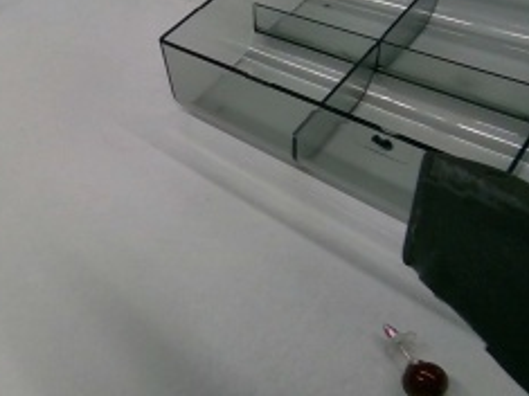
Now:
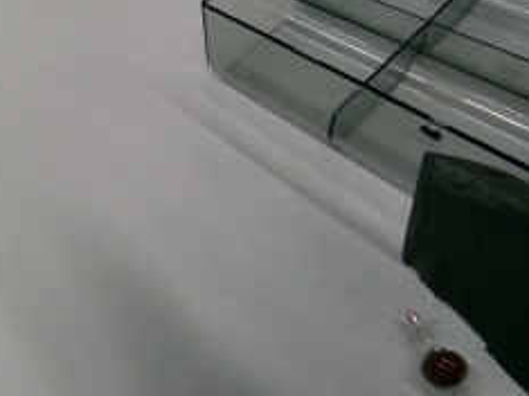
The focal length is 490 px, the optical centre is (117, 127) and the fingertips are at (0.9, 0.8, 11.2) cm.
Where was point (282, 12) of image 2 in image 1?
[244, 44]
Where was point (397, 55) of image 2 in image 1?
[351, 74]
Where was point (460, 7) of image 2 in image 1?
[411, 26]
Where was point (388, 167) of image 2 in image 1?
[354, 183]
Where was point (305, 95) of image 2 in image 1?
[270, 121]
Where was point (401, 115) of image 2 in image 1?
[360, 131]
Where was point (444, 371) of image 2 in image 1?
[425, 385]
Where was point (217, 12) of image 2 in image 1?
[176, 48]
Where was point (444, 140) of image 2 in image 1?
[395, 148]
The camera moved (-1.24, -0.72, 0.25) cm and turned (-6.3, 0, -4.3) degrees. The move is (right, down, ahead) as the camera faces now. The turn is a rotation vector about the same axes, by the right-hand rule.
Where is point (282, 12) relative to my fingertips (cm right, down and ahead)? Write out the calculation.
In image 1: (244, 44)
Lens distortion: small
Corrected for the turn = (244, 44) rotated by (6.3, 0, 4.3) degrees = (255, -3)
Shift in x = 255 - 282 = -27 px
Pixels from centre = 255 - 117 = 138 px
Depth = (focal length × move right - pixels from centre × move ahead) / shift = (490 × (-1.24) - 138 × 0.25) / (-27) = (-607.6 - 34.5) / (-27) = -642.1 / (-27) = 23.8 cm
Right of the camera = (x - centre x) × depth / focal length = (282 - 117) × 23.8 / 490 = 8.0 cm
Down from the camera = (y - centre y) × depth / focal length = (12 - 127) × 23.8 / 490 = -5.6 cm
From the fingertips = (right, down, depth) - fingertips = (8.0, -5.6, 23.8) - (0.9, 0.8, 11.2) = (7.1, -6.4, 12.6) cm
Between the fingers? no
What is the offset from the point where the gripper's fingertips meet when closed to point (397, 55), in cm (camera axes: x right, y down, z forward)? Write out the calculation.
In image 1: (351, 74)
Lens distortion: small
Corrected for the turn = (351, 74) rotated by (6.3, 0, 4.3) degrees = (360, 37)
Shift in x = 360 - 397 = -37 px
Pixels from centre = 360 - 117 = 243 px
Depth = (focal length × move right - pixels from centre × move ahead) / shift = (490 × (-1.24) - 243 × 0.25) / (-37) = (-607.6 - 60.75) / (-37) = -668.35 / (-37) = 18.1 cm
Right of the camera = (x - centre x) × depth / focal length = (397 - 117) × 18.1 / 490 = 10.3 cm
Down from the camera = (y - centre y) × depth / focal length = (55 - 127) × 18.1 / 490 = -2.7 cm
From the fingertips = (right, down, depth) - fingertips = (10.3, -2.7, 18.1) - (0.9, 0.8, 11.2) = (9.4, -3.5, 6.9) cm
Between the fingers? no
